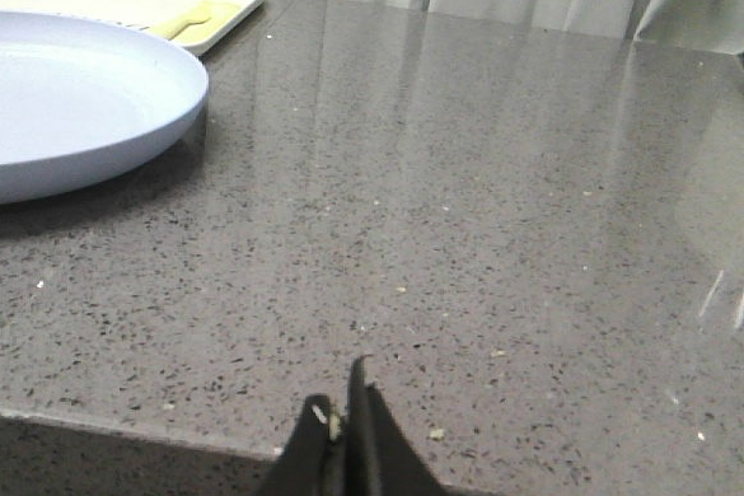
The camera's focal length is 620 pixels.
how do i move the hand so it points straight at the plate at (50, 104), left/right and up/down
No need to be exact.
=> Shift 6 inches to the left and 1 inch up.
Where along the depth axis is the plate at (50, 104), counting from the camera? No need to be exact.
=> Around 14 inches.
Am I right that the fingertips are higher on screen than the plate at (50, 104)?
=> No.
